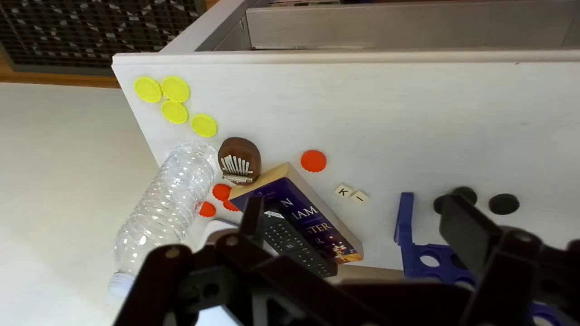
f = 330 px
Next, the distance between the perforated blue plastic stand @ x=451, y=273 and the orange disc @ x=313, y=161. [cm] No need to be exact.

approximately 21 cm

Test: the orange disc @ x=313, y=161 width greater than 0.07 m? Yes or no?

no

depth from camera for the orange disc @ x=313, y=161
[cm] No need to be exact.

approximately 42 cm

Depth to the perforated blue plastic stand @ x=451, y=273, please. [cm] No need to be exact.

approximately 39 cm

